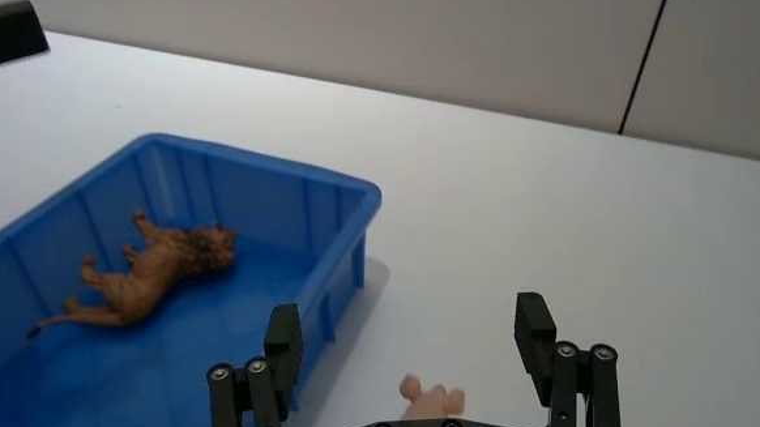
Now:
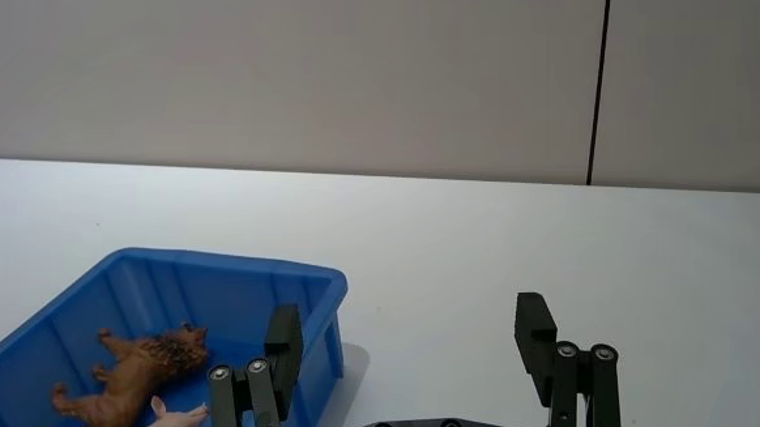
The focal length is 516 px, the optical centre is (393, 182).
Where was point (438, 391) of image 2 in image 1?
[454, 315]
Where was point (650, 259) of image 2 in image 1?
[677, 219]
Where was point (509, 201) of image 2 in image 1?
[541, 142]
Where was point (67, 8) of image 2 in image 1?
out of view
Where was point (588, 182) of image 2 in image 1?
[620, 130]
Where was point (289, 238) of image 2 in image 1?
[314, 146]
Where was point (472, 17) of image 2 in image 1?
out of view
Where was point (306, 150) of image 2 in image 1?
[338, 60]
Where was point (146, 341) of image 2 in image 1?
[176, 232]
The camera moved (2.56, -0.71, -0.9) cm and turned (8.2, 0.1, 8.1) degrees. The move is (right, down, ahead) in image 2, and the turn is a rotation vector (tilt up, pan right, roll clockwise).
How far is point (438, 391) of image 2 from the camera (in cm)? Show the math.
Match in image 1: (454, 315)
Lens distortion: small
Without the rotation = (454, 315) rotated by (-8.2, -0.1, -8.1) degrees = (480, 386)
Shift in x = 480 − 438 = 42 px
Pixels from centre = 480 − 393 = 87 px
Depth = (focal length × move right − pixels from centre × move ahead) / shift = (516 × 2.56 − 87 × (-0.9)) / 42 = (1320.96 − (-78.3)) / 42 = 1399.26 / 42 = 33.3 cm
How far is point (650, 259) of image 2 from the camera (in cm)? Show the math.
Match in image 1: (677, 219)
Lens distortion: small
Without the rotation = (677, 219) rotated by (-8.2, -0.1, -8.1) degrees = (688, 253)
Shift in x = 688 − 650 = 38 px
Pixels from centre = 688 − 393 = 295 px
Depth = (focal length × move right − pixels from centre × move ahead) / shift = (516 × 2.56 − 295 × (-0.9)) / 38 = (1320.96 − (-265.5)) / 38 = 1586.46 / 38 = 41.7 cm
